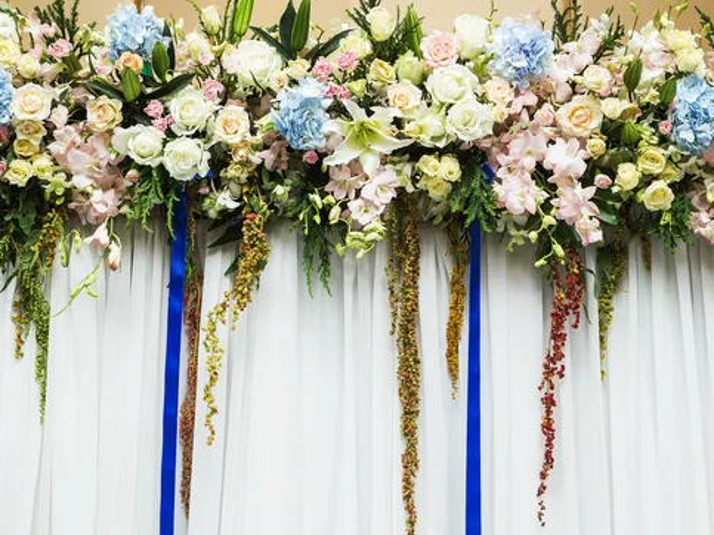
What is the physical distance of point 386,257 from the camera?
166 cm

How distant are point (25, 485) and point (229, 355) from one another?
0.44 meters

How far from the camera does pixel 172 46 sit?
1589mm

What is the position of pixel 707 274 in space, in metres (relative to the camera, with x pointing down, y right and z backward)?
(0.01, 0.70, -1.69)

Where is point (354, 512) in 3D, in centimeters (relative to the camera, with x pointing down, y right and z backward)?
(46, -1, -159)

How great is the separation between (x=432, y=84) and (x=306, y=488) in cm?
78

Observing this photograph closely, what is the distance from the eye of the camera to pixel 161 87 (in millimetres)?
1559

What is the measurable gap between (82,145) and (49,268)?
0.80 feet

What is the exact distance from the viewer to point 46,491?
1.60m

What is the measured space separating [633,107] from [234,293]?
2.64ft

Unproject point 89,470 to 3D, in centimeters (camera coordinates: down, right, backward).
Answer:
(38, -50, -159)

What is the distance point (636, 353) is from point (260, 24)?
44.1 inches

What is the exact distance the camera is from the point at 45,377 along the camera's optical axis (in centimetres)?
161

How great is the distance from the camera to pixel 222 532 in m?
1.58

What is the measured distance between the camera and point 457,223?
1.63 m

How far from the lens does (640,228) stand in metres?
1.65

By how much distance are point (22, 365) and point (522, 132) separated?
104cm

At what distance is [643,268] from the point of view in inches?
66.4
